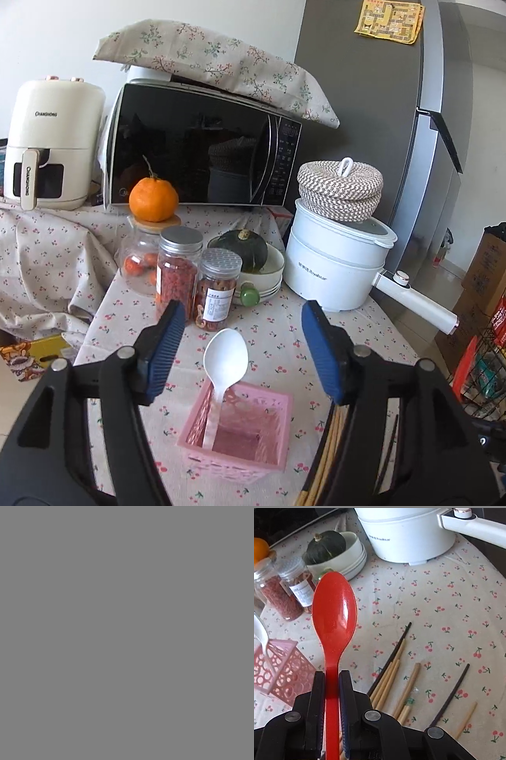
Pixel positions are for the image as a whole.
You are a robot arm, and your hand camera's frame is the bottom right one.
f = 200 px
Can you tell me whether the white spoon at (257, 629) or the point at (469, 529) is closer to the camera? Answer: the white spoon at (257, 629)
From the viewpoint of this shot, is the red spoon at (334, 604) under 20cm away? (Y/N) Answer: Y
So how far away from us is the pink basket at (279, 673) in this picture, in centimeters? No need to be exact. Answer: 21cm
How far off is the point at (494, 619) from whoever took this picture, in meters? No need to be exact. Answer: 0.29m
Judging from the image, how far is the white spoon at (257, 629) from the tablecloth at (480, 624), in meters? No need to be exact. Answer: 0.33m
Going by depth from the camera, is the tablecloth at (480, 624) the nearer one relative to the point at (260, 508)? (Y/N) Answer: Y
